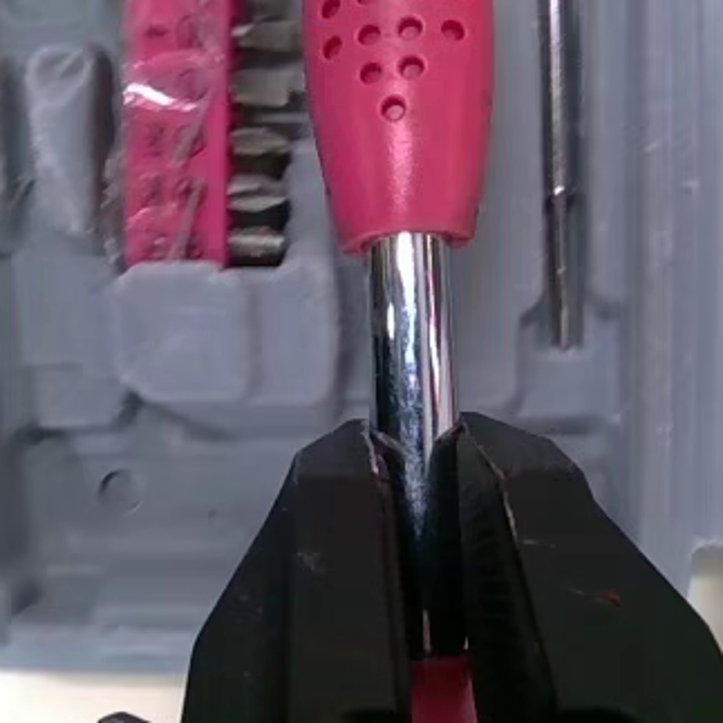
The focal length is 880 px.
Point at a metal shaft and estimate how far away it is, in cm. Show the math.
Position in the image: (415, 408)
Edge pixels: (408, 233), (421, 649)
Size in the image = √((421 − 408)² + (649 − 233)²) = 416 px
Real size ≈ 4.6 cm
Depth = focal length × real size ÷ size in the image = 880 × 4.6 ÷ 416 = 9.7 cm
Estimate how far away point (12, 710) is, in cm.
16.0
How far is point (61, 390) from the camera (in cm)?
14.3
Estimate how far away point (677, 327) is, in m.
0.127
